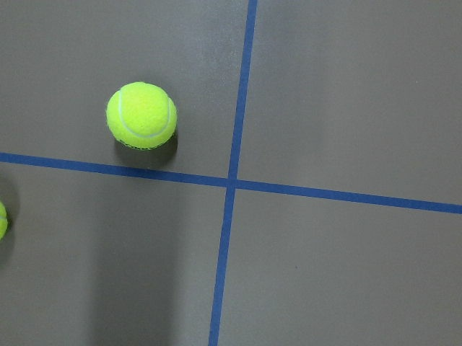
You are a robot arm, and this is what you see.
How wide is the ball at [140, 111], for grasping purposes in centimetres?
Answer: That'd be about 6.6 cm.
